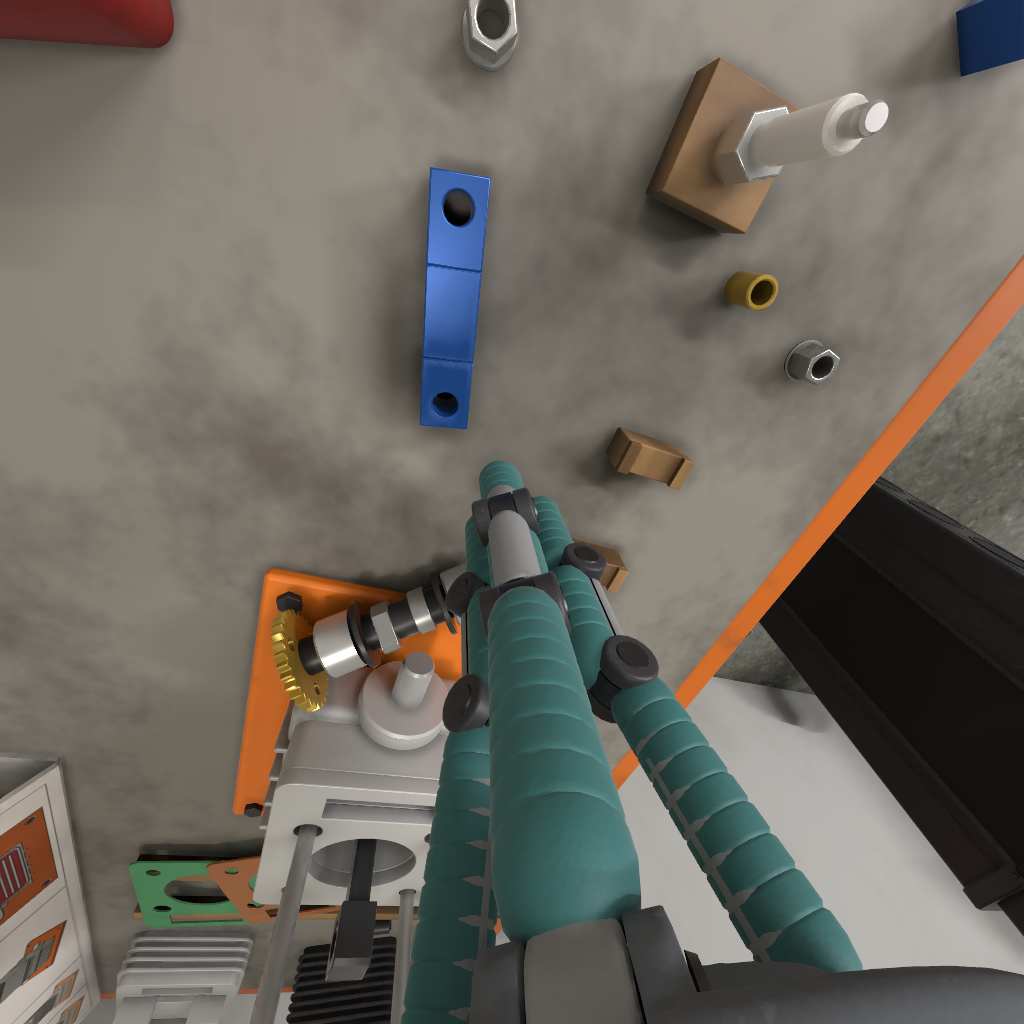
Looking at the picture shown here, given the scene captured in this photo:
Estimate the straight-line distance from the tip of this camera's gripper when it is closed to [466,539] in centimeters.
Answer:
1.9

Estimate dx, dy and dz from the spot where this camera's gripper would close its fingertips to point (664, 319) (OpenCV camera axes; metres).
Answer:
(0.061, -0.080, 0.010)

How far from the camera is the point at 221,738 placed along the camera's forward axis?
0.29 metres

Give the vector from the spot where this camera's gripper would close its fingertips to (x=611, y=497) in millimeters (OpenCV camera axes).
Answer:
(49, -10, 52)

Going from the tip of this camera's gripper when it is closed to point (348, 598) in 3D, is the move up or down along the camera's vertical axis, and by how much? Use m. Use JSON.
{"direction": "down", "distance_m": 0.040}

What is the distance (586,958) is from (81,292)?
22.6 centimetres

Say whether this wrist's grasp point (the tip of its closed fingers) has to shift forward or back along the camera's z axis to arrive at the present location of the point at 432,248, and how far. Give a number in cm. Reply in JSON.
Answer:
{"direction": "back", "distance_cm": 2.9}

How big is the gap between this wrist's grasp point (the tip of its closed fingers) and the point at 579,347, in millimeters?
76

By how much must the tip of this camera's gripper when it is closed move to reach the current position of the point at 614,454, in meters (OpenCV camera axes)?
(0.046, -0.029, 0.029)

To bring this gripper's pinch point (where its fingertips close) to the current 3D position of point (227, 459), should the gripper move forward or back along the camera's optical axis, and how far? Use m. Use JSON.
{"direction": "forward", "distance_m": 0.021}

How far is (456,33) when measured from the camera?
137 millimetres

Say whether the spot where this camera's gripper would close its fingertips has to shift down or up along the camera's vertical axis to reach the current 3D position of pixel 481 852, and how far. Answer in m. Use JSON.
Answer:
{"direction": "down", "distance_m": 0.067}

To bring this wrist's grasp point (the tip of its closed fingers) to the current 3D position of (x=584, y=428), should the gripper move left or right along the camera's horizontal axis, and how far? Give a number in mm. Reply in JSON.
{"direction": "right", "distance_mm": 33}

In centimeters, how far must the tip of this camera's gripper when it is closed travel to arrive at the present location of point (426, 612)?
7.1

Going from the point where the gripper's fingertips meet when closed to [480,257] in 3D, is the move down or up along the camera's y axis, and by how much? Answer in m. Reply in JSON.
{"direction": "up", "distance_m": 0.085}

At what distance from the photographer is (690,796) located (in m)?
0.09

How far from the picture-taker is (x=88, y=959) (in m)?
0.41

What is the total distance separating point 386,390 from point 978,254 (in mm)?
244

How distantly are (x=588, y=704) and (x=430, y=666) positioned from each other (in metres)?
0.17

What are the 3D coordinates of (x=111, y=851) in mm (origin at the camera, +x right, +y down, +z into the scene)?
(-294, 249, 342)
